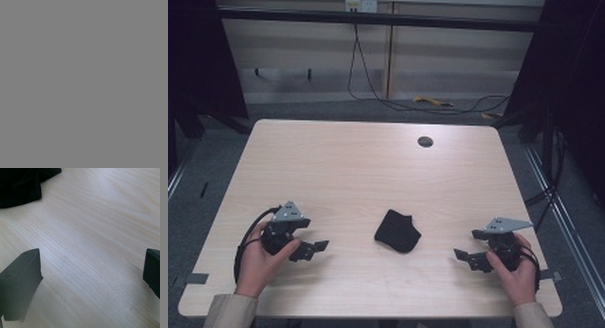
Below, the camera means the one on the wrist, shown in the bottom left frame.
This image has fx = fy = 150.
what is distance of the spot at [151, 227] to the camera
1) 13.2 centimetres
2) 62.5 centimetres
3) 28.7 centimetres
1
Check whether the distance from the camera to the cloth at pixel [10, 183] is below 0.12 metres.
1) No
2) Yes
1
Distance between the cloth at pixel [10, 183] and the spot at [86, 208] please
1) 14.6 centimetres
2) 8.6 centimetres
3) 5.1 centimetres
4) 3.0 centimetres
2
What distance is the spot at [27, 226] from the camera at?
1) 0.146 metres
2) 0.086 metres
1
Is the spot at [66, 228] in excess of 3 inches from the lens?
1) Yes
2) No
1
